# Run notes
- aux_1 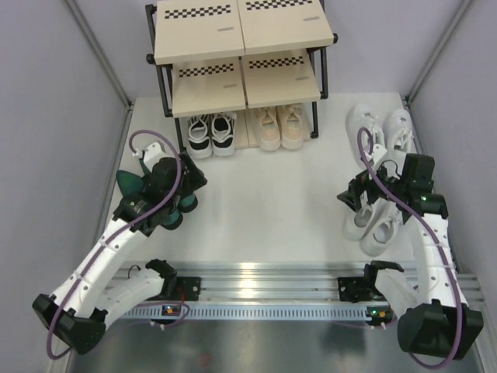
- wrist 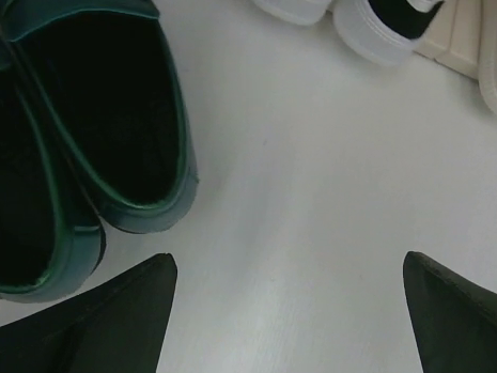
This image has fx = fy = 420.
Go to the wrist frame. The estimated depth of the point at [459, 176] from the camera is 41.6 centimetres.
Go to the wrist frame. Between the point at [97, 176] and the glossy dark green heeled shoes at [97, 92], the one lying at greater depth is the glossy dark green heeled shoes at [97, 92].
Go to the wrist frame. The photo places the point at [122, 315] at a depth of 10.6 centimetres.
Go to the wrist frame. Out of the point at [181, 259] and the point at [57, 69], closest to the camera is the point at [57, 69].
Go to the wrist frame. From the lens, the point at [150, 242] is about 32.9 centimetres away.
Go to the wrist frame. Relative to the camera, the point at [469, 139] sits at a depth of 42.4 centimetres.
